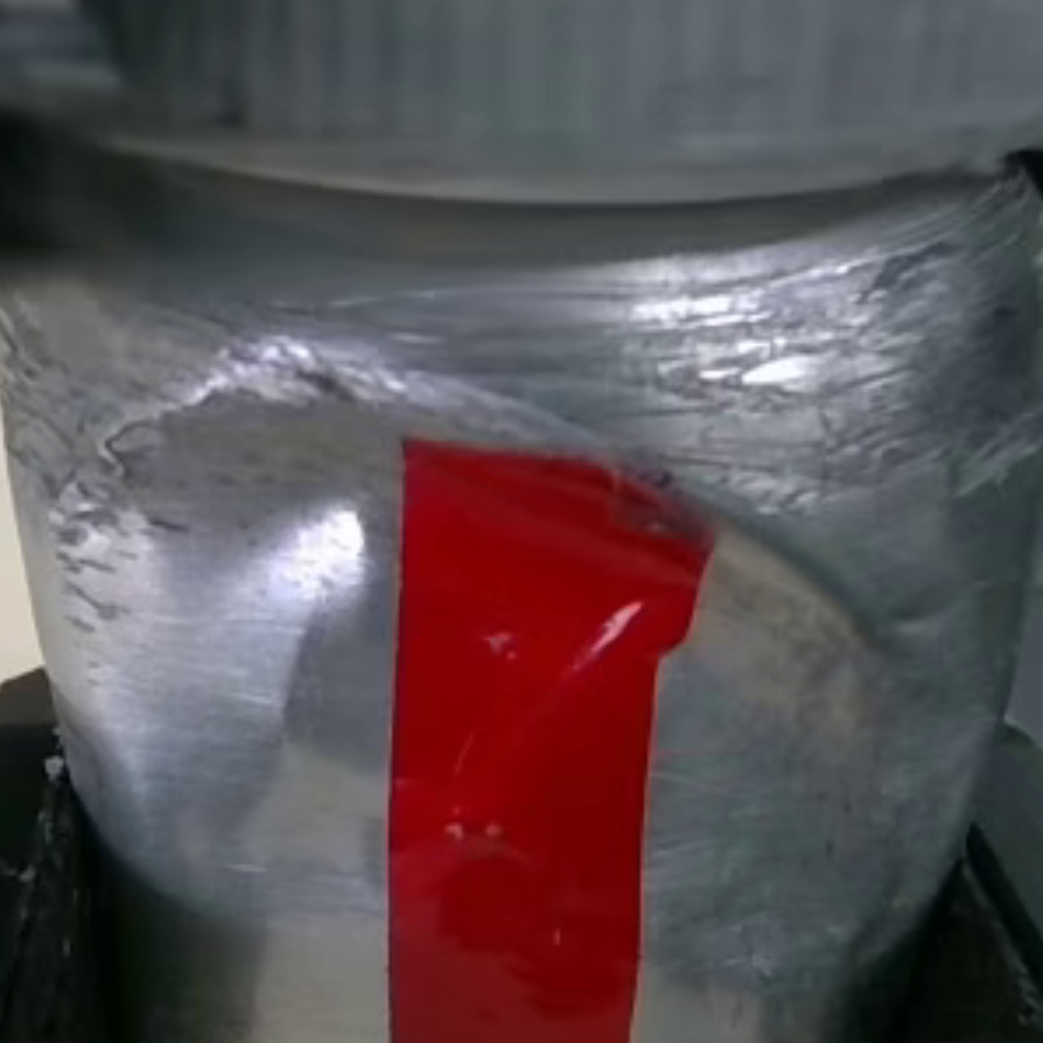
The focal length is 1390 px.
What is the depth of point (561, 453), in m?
0.06
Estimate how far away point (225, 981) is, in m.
0.07
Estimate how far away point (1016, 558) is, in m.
0.06
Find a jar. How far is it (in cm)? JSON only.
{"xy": [512, 897], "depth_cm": 6.1}
